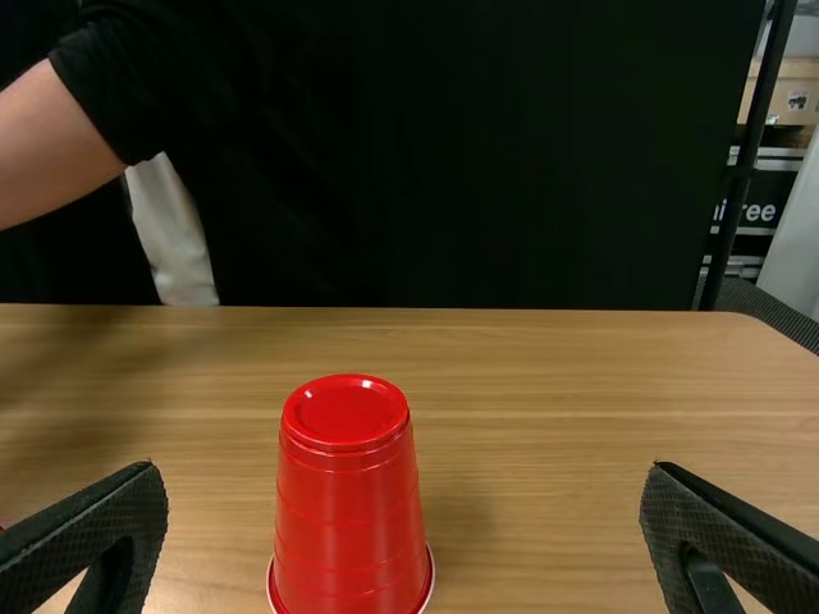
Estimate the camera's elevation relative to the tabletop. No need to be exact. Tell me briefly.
It's 10 in up.
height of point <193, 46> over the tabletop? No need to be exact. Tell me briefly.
It's 12 in up.
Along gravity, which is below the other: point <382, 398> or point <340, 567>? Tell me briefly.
It's point <340, 567>.
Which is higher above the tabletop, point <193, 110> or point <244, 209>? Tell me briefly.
Point <193, 110> is higher.
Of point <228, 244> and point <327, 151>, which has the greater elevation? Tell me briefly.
It's point <327, 151>.
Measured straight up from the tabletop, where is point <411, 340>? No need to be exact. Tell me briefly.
It's 0 in up.
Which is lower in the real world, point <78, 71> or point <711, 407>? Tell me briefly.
It's point <711, 407>.
